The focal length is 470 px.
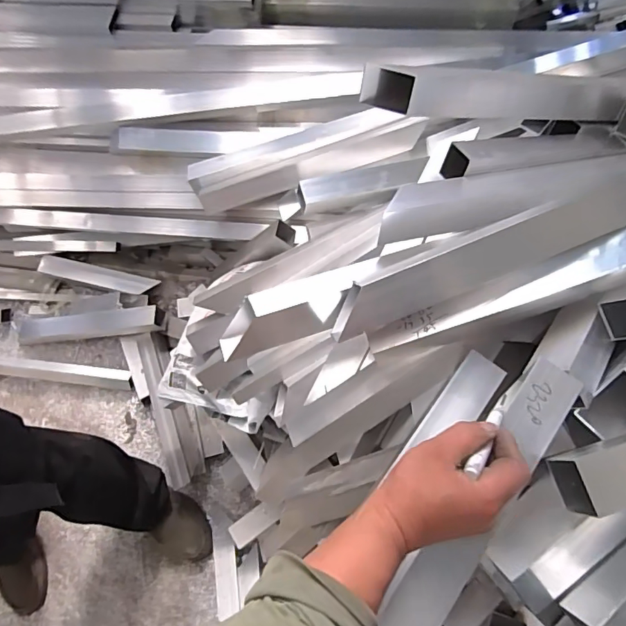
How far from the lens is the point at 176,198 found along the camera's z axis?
1.111m

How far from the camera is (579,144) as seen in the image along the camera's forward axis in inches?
28.52

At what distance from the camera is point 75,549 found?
1.119 m

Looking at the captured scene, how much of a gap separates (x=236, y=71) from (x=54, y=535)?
119.1 centimetres

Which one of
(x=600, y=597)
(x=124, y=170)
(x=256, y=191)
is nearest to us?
(x=600, y=597)

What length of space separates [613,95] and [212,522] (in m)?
1.144

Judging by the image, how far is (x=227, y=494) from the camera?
114.3 centimetres

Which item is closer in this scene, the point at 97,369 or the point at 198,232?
the point at 198,232

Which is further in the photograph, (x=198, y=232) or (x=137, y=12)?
(x=137, y=12)

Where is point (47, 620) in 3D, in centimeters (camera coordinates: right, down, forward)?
(-60.2, 69.8, 107.6)

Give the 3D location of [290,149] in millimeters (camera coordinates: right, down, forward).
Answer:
(-48, -356, 1026)

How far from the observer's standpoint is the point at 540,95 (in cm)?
67.6

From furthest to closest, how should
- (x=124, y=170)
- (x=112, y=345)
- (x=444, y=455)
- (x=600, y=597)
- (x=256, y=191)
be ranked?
(x=112, y=345) > (x=124, y=170) > (x=256, y=191) > (x=600, y=597) > (x=444, y=455)

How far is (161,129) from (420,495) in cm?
102.4

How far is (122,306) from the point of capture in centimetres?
121.9

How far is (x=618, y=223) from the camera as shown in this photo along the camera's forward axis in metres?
0.532

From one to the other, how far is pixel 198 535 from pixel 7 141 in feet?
3.537

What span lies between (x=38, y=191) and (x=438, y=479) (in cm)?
117.8

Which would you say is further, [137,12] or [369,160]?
[137,12]

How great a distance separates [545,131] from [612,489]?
21.69 inches

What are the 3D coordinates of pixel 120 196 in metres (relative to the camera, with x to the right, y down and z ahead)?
(-0.463, -0.279, 1.130)

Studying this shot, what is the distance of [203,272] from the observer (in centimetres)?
129.9

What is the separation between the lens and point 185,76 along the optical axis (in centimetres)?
114.2
